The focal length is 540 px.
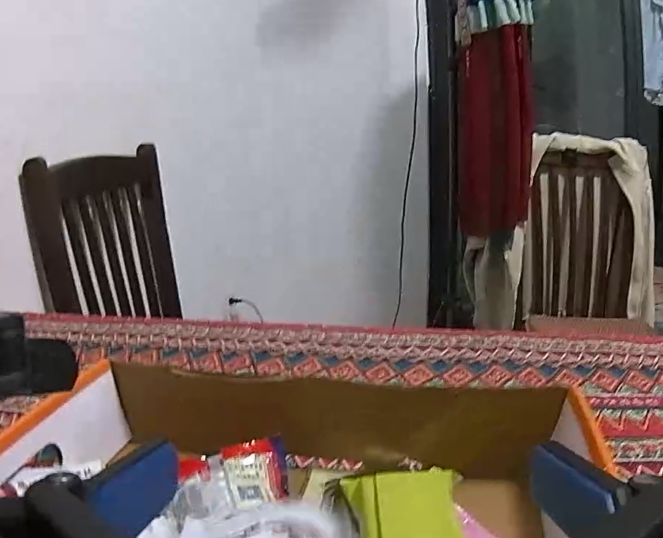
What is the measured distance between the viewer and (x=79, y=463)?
1.095 ft

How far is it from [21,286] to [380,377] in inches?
26.74

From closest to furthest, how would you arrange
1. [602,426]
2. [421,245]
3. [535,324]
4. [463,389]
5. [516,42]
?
[463,389] < [602,426] < [516,42] < [535,324] < [421,245]

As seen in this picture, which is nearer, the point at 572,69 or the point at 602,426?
the point at 602,426

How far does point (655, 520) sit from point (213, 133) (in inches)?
63.60

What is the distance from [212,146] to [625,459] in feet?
4.734

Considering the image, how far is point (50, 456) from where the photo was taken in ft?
1.005

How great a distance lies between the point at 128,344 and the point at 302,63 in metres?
1.480

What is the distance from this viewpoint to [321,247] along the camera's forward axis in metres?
1.973

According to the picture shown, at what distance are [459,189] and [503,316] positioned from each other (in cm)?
39.2

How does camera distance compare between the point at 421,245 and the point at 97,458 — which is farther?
the point at 421,245

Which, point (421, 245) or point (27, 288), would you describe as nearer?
point (27, 288)

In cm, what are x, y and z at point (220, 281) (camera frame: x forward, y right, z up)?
(164.4, -33.9, -3.5)

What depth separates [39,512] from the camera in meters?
0.072

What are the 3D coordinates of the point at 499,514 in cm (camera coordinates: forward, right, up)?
(30.1, 10.4, -15.1)

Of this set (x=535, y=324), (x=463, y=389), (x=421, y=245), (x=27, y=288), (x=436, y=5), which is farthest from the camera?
(x=421, y=245)

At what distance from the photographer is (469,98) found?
1.398 metres

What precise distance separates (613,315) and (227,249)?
1.219m

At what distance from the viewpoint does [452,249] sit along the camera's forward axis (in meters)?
1.714

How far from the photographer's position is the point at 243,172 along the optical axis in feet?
5.881

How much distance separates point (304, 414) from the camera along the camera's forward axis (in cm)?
35.4

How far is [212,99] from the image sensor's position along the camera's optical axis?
1.541 metres

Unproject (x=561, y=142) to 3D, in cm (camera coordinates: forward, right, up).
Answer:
(145.5, 66.1, 37.9)
